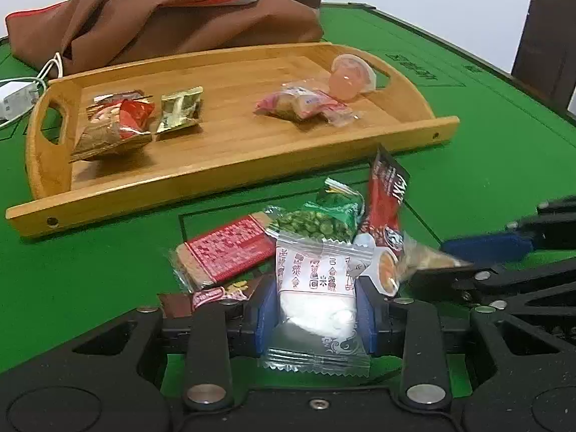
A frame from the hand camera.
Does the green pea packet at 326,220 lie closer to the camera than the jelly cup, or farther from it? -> Closer.
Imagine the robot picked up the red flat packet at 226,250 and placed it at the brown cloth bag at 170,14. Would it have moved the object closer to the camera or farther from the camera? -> Farther.
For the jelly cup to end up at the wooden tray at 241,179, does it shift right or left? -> Left.
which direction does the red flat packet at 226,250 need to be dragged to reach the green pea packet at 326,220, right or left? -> Right.
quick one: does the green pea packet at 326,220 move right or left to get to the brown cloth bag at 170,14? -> Left.
